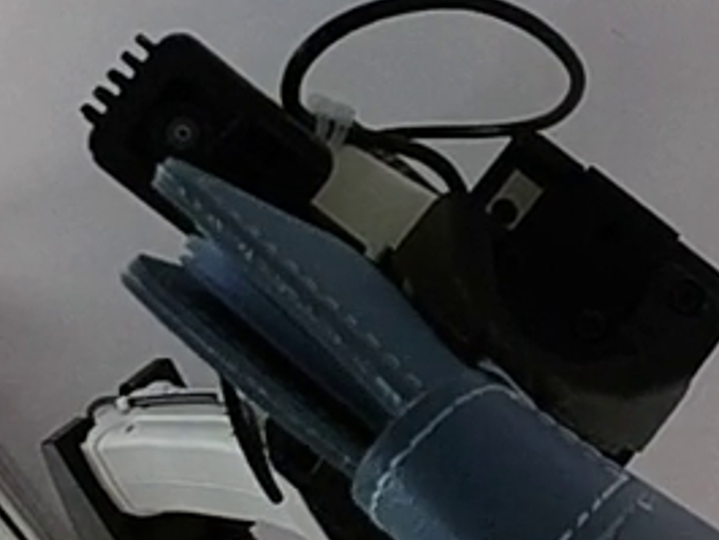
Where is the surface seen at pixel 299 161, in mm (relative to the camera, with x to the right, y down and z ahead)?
(-14, -24, 210)

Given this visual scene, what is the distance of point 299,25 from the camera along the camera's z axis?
2.228ft

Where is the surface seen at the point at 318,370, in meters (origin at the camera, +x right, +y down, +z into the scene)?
(-0.004, 0.010, 0.096)

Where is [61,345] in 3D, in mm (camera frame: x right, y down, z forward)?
(-258, 68, 780)

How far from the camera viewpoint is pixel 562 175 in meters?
0.212

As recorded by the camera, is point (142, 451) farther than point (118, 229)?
No

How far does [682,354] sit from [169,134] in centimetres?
12.2

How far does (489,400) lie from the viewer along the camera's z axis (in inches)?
3.44

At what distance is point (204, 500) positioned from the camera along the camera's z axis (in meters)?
0.435

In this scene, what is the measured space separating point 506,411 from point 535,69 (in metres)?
0.584

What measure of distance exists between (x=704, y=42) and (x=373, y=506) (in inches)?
23.61

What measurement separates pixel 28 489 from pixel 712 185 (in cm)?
64.1

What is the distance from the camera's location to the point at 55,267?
0.768 metres

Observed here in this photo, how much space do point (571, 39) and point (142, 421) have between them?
390mm

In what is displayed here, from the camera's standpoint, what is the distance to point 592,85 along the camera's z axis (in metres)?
0.632

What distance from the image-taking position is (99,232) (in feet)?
2.462

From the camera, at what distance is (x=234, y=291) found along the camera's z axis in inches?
4.02

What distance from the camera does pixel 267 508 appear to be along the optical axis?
401 millimetres
